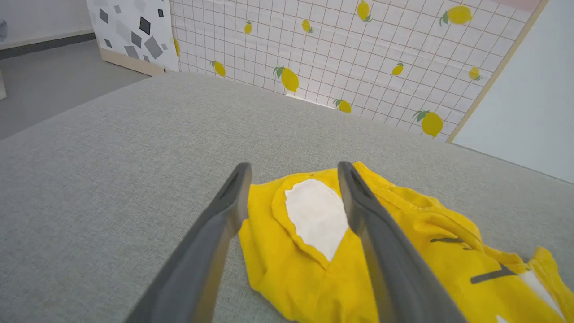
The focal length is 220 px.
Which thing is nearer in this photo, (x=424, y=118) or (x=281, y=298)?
(x=281, y=298)

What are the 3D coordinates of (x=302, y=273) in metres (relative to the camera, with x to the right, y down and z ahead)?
(0.011, 0.086, 0.155)

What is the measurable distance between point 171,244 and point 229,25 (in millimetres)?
924

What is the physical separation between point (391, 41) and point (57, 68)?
63.13 inches

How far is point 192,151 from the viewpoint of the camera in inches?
9.82

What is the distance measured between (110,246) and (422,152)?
0.389 meters

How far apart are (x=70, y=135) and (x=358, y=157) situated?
14.03 inches

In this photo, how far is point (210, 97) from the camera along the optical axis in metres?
0.362

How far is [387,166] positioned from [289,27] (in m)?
0.722

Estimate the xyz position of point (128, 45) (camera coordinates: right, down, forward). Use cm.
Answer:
(-80.7, -55.4, 108.6)

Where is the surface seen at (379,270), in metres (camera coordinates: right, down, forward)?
(0.027, 0.033, 0.062)

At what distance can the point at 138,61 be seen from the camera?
1122 millimetres

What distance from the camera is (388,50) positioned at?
2.448 ft

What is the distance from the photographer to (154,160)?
23.2 centimetres

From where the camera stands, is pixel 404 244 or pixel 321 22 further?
pixel 321 22

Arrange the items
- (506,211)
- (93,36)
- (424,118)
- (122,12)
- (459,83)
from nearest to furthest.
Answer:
1. (506,211)
2. (459,83)
3. (424,118)
4. (122,12)
5. (93,36)

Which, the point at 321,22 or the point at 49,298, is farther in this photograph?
the point at 321,22

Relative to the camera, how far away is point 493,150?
3.202 ft

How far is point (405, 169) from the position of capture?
0.285 meters

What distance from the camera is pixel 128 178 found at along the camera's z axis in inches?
8.26

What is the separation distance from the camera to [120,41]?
108.6 cm

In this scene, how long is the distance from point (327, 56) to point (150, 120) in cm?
70.6

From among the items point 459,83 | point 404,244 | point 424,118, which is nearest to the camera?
point 404,244
